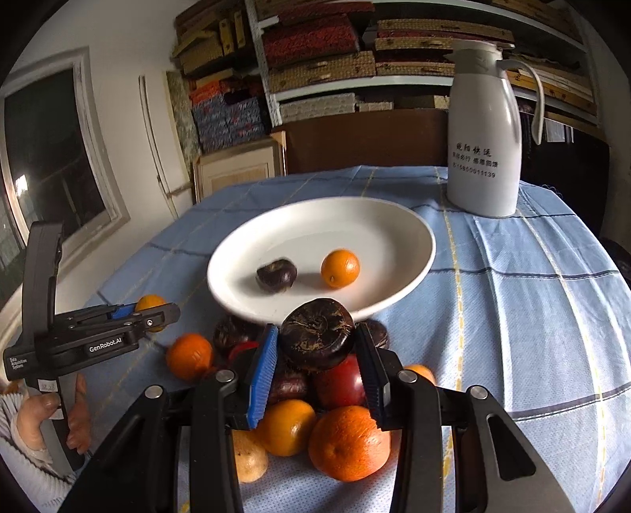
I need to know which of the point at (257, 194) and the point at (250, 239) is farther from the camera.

point at (257, 194)

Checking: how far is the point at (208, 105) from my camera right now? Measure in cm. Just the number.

124.5

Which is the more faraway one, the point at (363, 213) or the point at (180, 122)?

point at (180, 122)

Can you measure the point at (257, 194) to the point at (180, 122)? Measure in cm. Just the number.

120.8

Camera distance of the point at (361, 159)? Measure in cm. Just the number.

111.7

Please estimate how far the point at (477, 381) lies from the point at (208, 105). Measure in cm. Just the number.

174.0

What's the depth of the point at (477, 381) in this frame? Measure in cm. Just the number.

13.4

